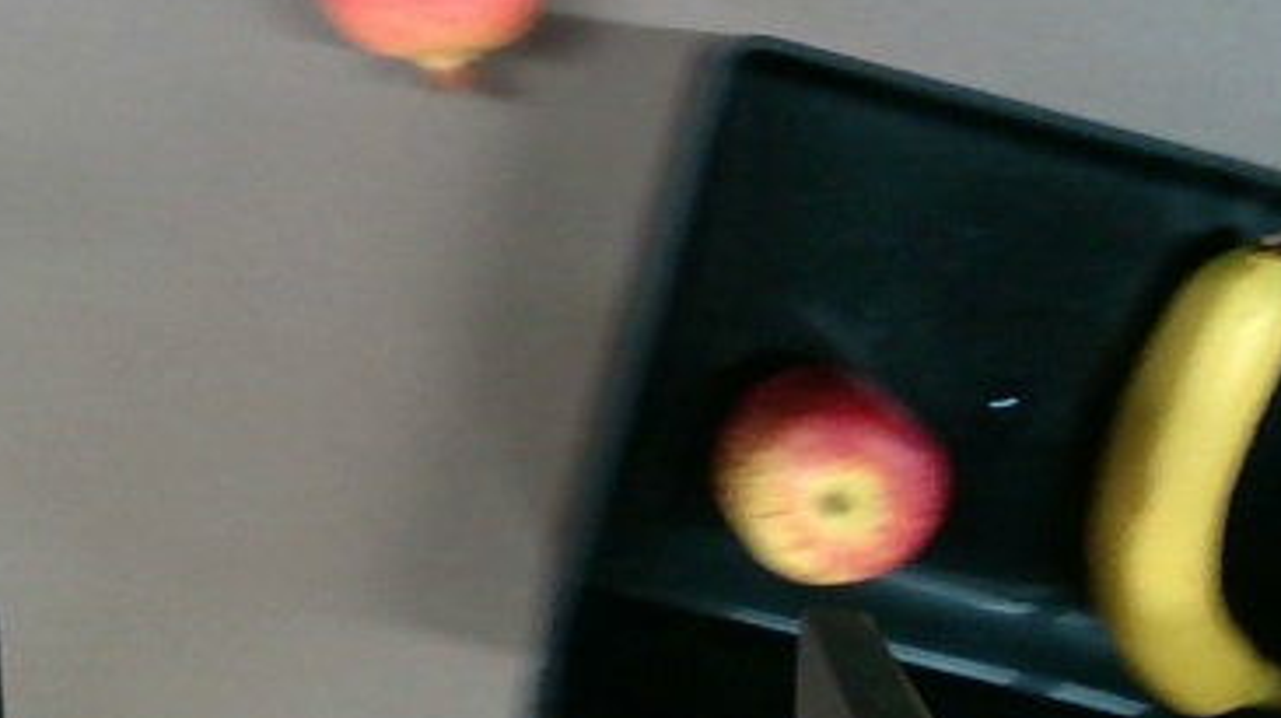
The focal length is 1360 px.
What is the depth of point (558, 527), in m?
0.538
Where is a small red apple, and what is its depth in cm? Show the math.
Location: (834, 485)
Edges: (744, 396), (907, 560)
Apparent size = √((907 - 744)² + (560 - 396)²) = 231 px
True size ≈ 7.7 cm
Depth = focal length × true size / apparent size = 1360 × 7.7 / 231 = 45.3 cm
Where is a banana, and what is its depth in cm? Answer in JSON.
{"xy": [1209, 373], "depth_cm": 47.0}
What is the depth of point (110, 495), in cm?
54.2
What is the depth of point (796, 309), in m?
0.513
